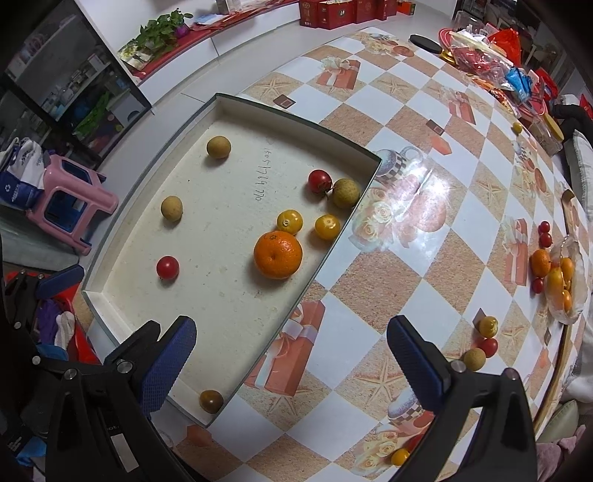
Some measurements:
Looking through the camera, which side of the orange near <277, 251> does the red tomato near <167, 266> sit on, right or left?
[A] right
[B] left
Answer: B
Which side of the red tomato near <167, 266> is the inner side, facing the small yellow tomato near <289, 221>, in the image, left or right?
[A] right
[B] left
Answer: A
